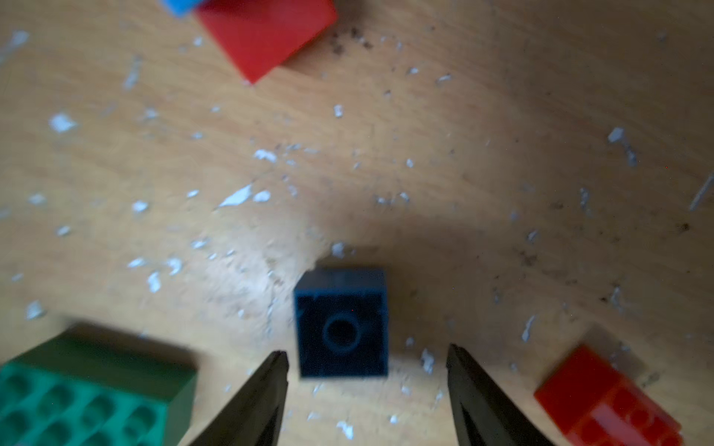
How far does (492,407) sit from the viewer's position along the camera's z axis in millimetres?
65

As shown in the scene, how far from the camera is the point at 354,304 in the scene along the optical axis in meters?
0.091

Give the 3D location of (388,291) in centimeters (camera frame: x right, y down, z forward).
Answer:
(1.1, 2.8, 10.6)

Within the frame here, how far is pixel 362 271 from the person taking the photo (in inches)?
3.96

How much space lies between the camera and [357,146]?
0.320 ft

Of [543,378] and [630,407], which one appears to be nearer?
[630,407]

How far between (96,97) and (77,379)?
0.102m

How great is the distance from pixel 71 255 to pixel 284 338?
0.097 metres

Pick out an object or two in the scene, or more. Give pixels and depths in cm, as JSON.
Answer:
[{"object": "small red brick", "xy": [607, 401], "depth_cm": 9.2}, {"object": "dark-blue square brick", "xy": [342, 323], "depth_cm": 9.3}]

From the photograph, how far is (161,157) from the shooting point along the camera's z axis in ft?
0.327

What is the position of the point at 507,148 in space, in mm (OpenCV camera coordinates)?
(56, -26, 96)

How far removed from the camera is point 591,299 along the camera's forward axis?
4.11 inches

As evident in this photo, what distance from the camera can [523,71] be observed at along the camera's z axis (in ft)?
0.302

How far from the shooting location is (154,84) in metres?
0.096

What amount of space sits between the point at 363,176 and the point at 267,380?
7.3cm

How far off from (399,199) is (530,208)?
0.052 m
